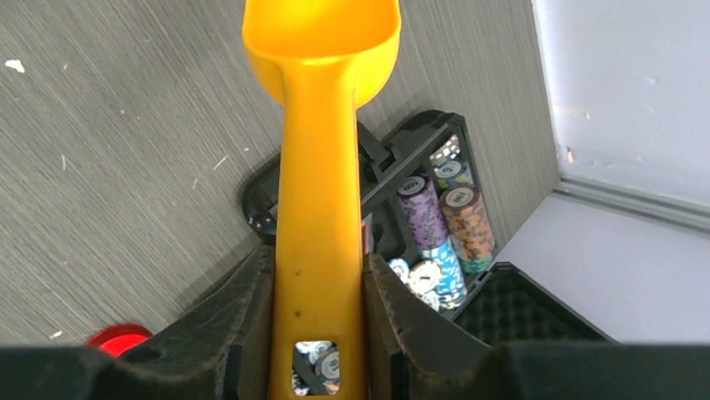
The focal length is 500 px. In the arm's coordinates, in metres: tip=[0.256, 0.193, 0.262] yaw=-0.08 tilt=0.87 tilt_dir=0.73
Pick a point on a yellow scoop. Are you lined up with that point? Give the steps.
Yellow scoop: at (322, 4)
Where the gripper would land if lowered straight down: (86, 138)
Gap right in the image ≈ 0.031 m
Gap up in the image ≈ 0.074 m
Image right, in the arm's axes = (cos(yaw), sin(yaw)) = (cos(-0.08), sin(-0.08)) = (0.997, -0.080)
Image up, in the arm's axes = (-sin(yaw), cos(yaw)) = (0.080, 0.997)
Move = gap right × image right + gap up × image up = 0.031 × (0.997, -0.080) + 0.074 × (0.080, 0.997) = (0.037, 0.071) m
Goal = tip + move = (0.256, 0.193) + (0.037, 0.071) = (0.293, 0.264) m
Length of the move = √(0.037² + 0.071²) = 0.080 m
Lined up (within 0.02 m)? 0.080 ≥ 0.02, so no
